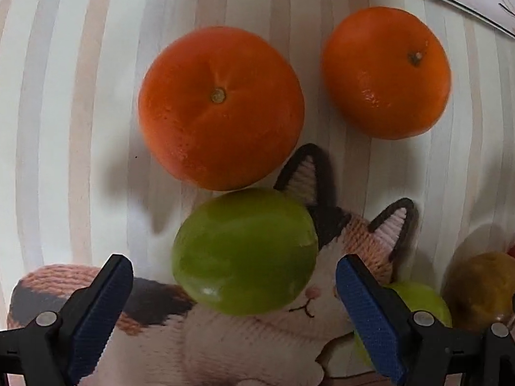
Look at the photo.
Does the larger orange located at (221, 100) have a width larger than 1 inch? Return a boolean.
true
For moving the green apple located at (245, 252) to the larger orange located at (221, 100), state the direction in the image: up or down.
up
